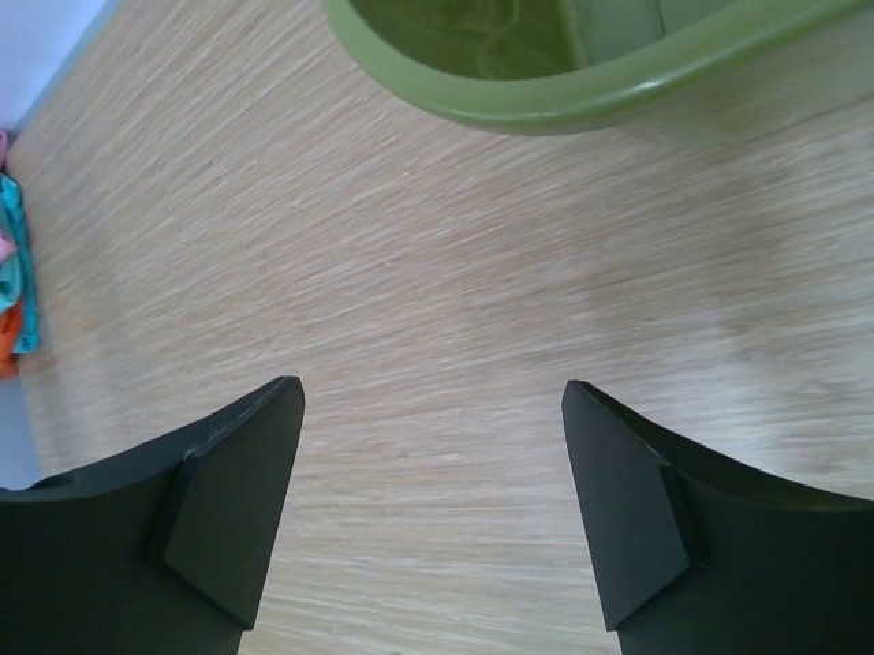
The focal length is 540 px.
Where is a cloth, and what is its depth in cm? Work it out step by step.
Position in the image: (10, 191)
Endpoints: (13, 181), (28, 352)
Span in pixels = √((28 - 13)² + (352 - 181)²) = 172 px
Real span ≈ 22.6 cm
Depth = focal length · real span / span in pixels = 540 · 22.6 / 172 = 71.0 cm
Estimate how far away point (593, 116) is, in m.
0.098
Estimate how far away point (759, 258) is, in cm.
22.7
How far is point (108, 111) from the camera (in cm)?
53.9
